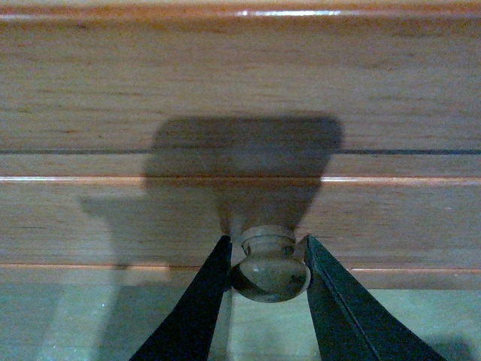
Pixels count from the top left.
the small round knob breadth: 0.7 in
lens-to-small round knob distance: 3.3 in
